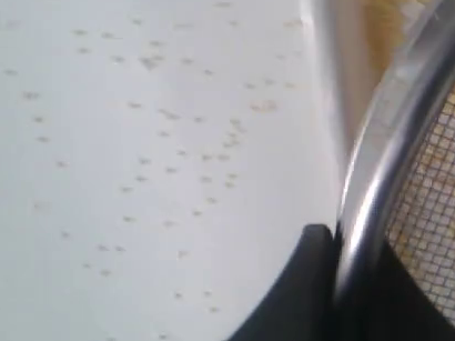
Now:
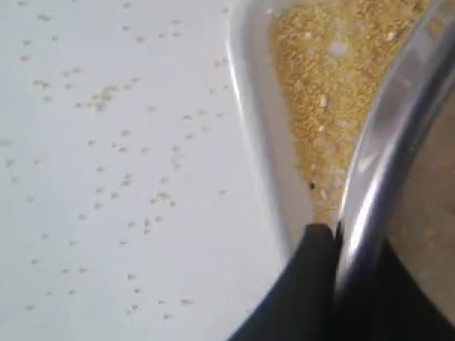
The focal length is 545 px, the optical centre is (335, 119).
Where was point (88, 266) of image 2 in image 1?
[127, 247]
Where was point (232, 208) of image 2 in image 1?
[295, 193]
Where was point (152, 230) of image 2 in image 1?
[202, 212]
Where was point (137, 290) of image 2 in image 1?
[181, 277]
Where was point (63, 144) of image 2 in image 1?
[106, 108]
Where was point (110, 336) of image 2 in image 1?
[148, 324]
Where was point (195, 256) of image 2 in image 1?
[249, 244]
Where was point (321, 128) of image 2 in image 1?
hidden
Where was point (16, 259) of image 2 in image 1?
[46, 234]
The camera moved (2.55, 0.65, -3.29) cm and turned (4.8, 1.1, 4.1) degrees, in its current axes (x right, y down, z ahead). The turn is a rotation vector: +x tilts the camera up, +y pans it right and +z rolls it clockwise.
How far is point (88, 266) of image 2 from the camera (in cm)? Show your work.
Same point in image 1: (127, 247)
Lens distortion: small
Corrected for the turn = (127, 247) rotated by (-4.8, -1.1, -4.1) degrees = (121, 313)
Disparity in y = 313 - 266 = 47 px
Pixels from centre = 313 - 119 = 194 px
Depth = (focal length * move down - pixels from centre * move ahead) / disparity = (545 * 0.65 - 194 * (-3.29)) / 47 = (354.25 - (-638.26)) / 47 = 992.51 / 47 = 21.1 cm
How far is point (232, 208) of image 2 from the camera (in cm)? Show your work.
Same point in image 1: (295, 193)
Lens distortion: small
Corrected for the turn = (295, 193) rotated by (-4.8, -1.1, -4.1) degrees = (291, 243)
Disparity in x = 291 - 232 = 59 px
Pixels from centre = 291 - 335 = -44 px
Depth = (focal length * move right - pixels from centre * move ahead) / disparity = (545 * 2.55 - (-44) * (-3.29)) / 59 = (1389.75 - 144.76) / 59 = 1244.99 / 59 = 21.1 cm
